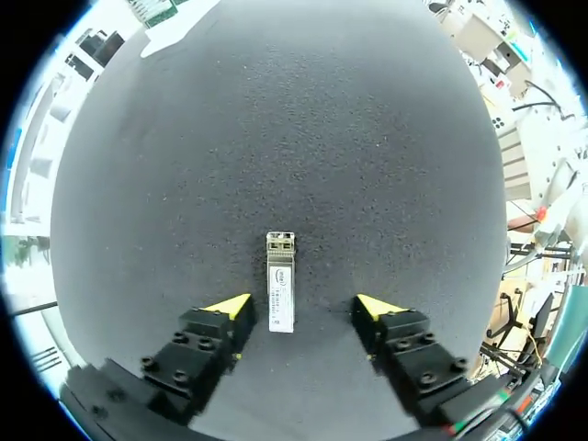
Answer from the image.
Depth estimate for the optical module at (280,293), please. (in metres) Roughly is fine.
0.09 metres.

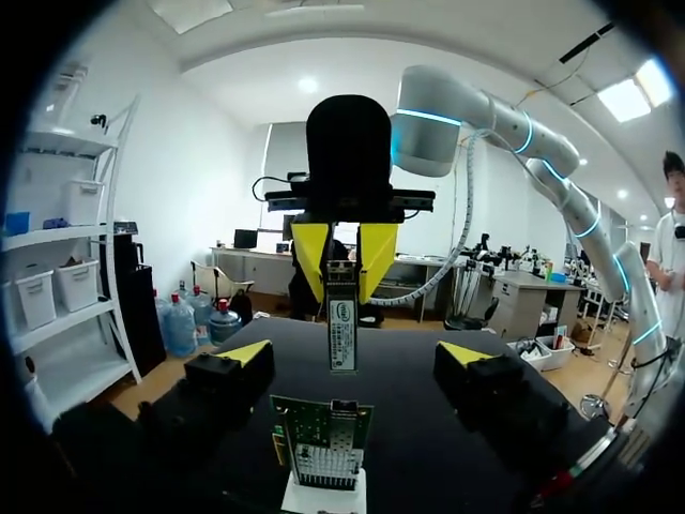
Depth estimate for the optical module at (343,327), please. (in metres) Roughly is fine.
0.10 metres.

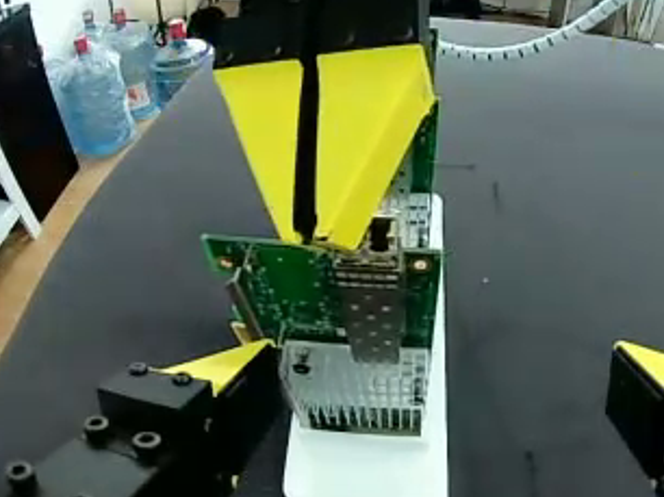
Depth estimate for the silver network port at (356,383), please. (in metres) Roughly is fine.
0.17 metres.

